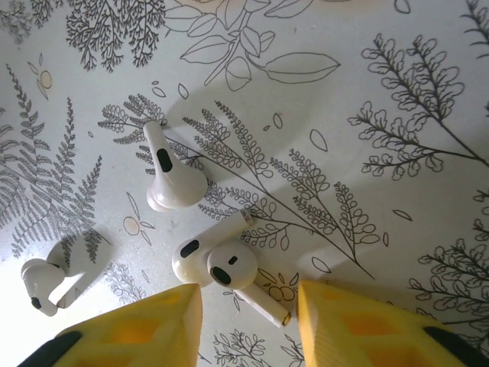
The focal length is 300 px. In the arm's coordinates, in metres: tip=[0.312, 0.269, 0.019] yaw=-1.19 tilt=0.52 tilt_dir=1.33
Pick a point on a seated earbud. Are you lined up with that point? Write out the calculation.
Seated earbud: pixel (41, 275)
Going straight down, the gripper lands at: (256, 289)
Error right in the image ≈ -0.105 m
Error up in the image ≈ -0.011 m (as if seen from straight overhead; perspective puts the point's pixel above the landing spot)
Image right, in the arm's axes = (cos(yaw), sin(yaw)) = (cos(-1.19), sin(-1.19)) = (0.372, -0.928)
Image up, in the arm's axes = (-sin(yaw), cos(yaw)) = (0.928, 0.372)
Move = error right × image right + error up × image up = -0.105 × (0.372, -0.928) + (-0.011) × (0.928, 0.372) = (-0.049, 0.093) m
New position = tip + move = (0.312, 0.269) + (-0.049, 0.093) = (0.263, 0.362) m
Distance to move = √((-0.049)² + 0.093²) = 0.105 m
Lined up (within 0.02 m)? 0.105 ≥ 0.02, so no
